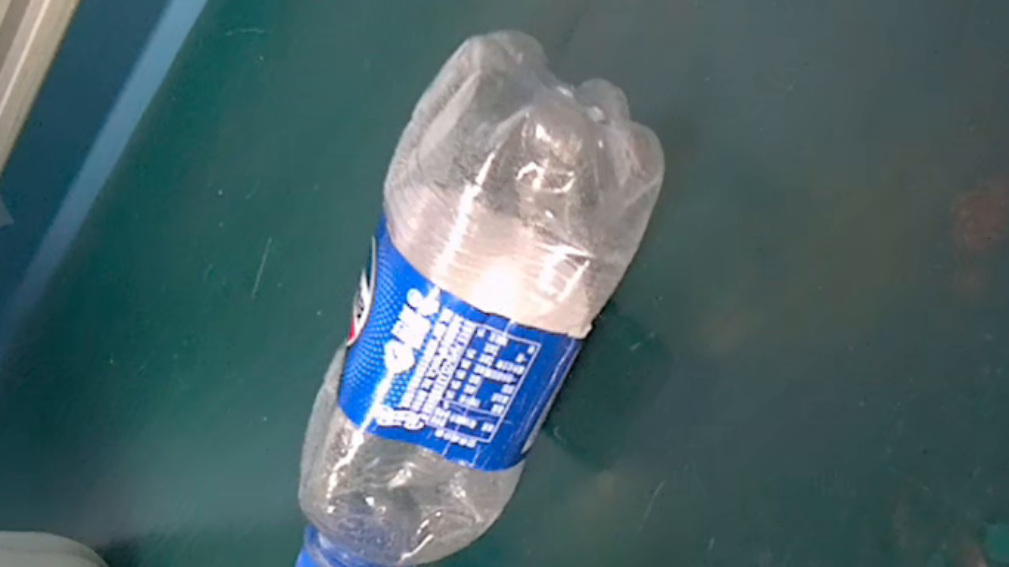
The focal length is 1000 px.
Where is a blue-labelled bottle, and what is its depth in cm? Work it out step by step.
Position in the image: (520, 172)
Edge pixels: (358, 295), (555, 394)
Span in pixels = sqrt((555 - 358)^2 + (394 - 295)^2) = 220 px
Real span ≈ 5.1 cm
Depth = focal length * real span / span in pixels = 1000 * 5.1 / 220 = 23.2 cm
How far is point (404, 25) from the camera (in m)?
0.34
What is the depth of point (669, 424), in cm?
24.6
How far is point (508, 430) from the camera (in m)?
0.25
